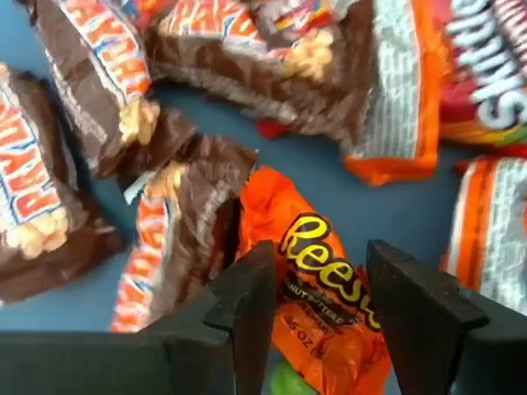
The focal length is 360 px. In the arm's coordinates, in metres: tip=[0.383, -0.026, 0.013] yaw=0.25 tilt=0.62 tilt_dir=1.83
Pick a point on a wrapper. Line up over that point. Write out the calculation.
Wrapper: pixel (41, 236)
Where the gripper would land: (320, 263)
Gap right in the image ≈ -0.087 m
Gap up in the image ≈ 0.008 m
Image right, in the arm's axes = (cos(yaw), sin(yaw)) = (cos(0.25), sin(0.25)) = (0.969, 0.247)
Image up, in the arm's axes = (-sin(yaw), cos(yaw)) = (-0.247, 0.969)
Move = gap right × image right + gap up × image up = -0.087 × (0.969, 0.247) + 0.008 × (-0.247, 0.969) = (-0.086, -0.014) m
Target = tip + move = (0.383, -0.026) + (-0.086, -0.014) = (0.297, -0.040) m
Length of the move = √((-0.086)² + (-0.014)²) = 0.087 m
Lined up to begin with (within 0.02 m)? 0.087 ≥ 0.02, so no
